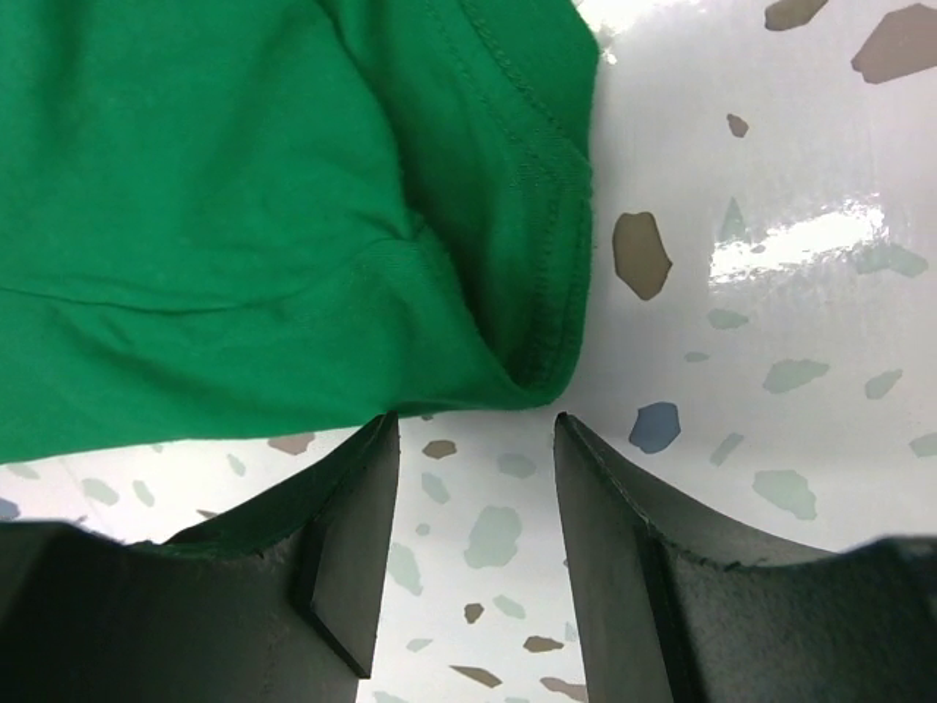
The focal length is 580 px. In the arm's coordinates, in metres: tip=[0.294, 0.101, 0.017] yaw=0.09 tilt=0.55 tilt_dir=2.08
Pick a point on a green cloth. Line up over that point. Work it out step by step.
Green cloth: pixel (290, 216)
Going straight down, the gripper lands at: (484, 412)
Offset right in the image ≈ -0.044 m
Offset up in the image ≈ 0.054 m
Image right, in the arm's axes = (cos(yaw), sin(yaw)) = (cos(0.09), sin(0.09)) = (0.996, 0.090)
Image up, in the arm's axes = (-sin(yaw), cos(yaw)) = (-0.090, 0.996)
Move = offset right × image right + offset up × image up = -0.044 × (0.996, 0.090) + 0.054 × (-0.090, 0.996) = (-0.049, 0.050) m
Target = tip + move = (0.294, 0.101) + (-0.049, 0.050) = (0.245, 0.151) m
Distance to move = √((-0.049)² + 0.050²) = 0.070 m
Already lined up (within 0.02 m)? 0.070 ≥ 0.02, so no
